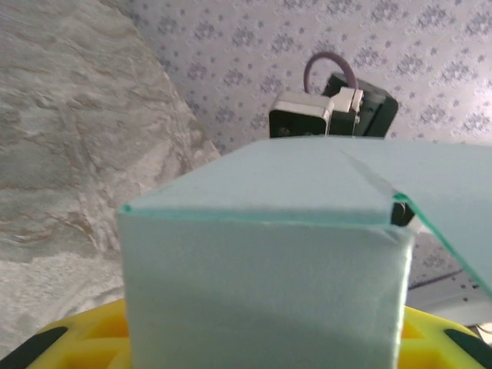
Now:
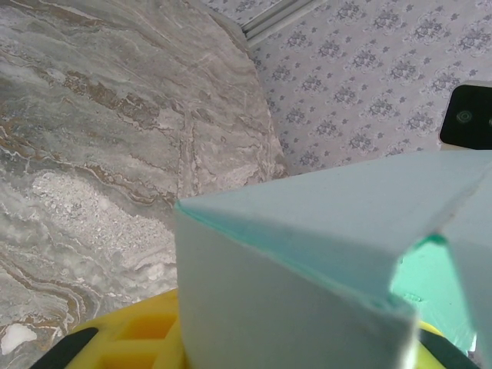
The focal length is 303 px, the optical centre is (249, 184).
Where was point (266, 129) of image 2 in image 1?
[168, 96]
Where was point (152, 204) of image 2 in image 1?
[52, 237]
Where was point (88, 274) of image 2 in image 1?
out of view
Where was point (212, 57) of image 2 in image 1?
[73, 23]
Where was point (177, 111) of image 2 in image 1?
[47, 106]
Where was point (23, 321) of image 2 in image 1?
out of view
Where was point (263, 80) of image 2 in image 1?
[148, 37]
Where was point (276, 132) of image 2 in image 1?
[181, 95]
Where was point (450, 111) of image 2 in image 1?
moved
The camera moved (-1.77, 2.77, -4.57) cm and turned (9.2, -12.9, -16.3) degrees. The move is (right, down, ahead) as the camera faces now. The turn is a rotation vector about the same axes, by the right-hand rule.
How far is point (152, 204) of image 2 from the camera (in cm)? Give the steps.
In image 1: (52, 237)
Lens distortion: small
Without the rotation = (52, 237) rotated by (-9.2, 12.9, 16.3) degrees = (121, 235)
Shift in x = 121 - 152 = -31 px
Pixels from centre = 121 - 249 = -128 px
Depth = (focal length * move right - pixels from centre * move ahead) / shift = (303 * (-1.77) - (-128) * (-4.57)) / (-31) = (-536.31 - 584.96) / (-31) = -1121.27 / (-31) = 36.2 cm
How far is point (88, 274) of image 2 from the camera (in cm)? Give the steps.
In image 1: out of view, so can't triangulate
Estimated depth ≈ 27.1 cm
